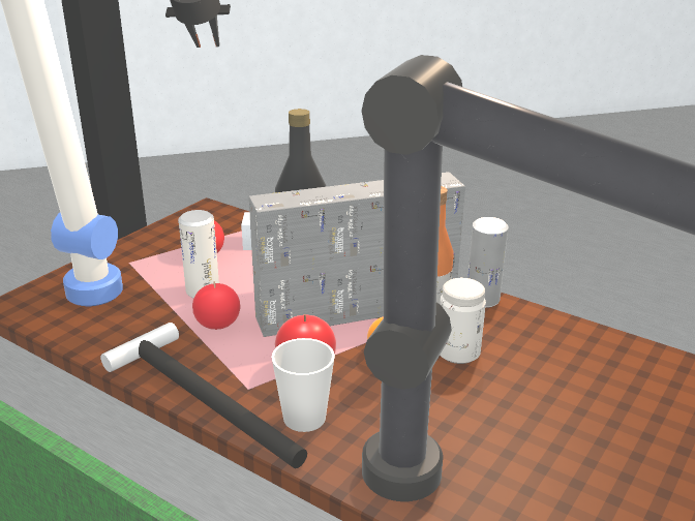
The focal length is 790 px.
distant one of the surface at (68, 123), the cup seen at (303, 388): surface at (68, 123)
depth of the box seen at (328, 251) (centimetres): 110.8
depth of the can seen at (198, 250) (centimetres): 118.7
the surface at (57, 234) distance from viewpoint (centimetres): 117.5
the surface at (479, 284) camera depth (centimetres): 106.7
viewer distance to the surface at (61, 108) (centimetres): 106.3
the box seen at (328, 251) → the cup seen at (303, 388) length (centimetres): 24.9
viewer distance to the surface at (87, 328) (centimetres): 116.0
